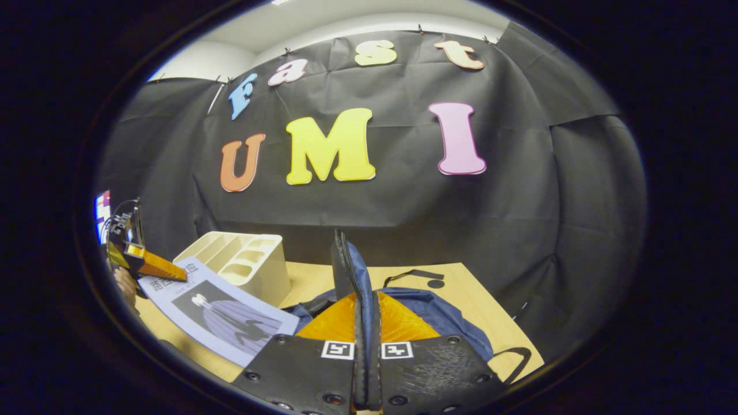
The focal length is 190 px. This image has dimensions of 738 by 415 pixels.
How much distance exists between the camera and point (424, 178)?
56.0cm

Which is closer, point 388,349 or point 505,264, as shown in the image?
point 388,349

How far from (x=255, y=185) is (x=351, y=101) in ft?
1.830

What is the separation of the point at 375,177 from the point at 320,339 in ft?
1.892

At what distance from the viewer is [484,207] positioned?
54.4cm

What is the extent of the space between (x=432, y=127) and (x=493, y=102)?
30.6cm

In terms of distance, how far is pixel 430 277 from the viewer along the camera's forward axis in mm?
579

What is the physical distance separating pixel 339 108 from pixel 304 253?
65.8cm

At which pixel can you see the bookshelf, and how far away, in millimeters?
(245, 268), 385 millimeters

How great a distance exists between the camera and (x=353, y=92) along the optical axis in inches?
22.13

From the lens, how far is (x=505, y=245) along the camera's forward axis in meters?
0.551

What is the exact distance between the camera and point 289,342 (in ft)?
0.209

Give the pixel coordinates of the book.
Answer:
(225,314)

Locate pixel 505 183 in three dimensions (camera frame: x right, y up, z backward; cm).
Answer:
(47.3, 16.1, -49.9)

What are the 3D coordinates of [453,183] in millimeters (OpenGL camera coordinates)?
(276, 151, -542)

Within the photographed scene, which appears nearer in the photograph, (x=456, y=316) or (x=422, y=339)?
(x=422, y=339)

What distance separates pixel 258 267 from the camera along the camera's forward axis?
0.356 meters

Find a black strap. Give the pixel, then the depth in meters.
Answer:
(428,275), 0.591 meters

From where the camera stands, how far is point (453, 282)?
1.758 feet

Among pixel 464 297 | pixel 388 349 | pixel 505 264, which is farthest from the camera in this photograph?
pixel 505 264
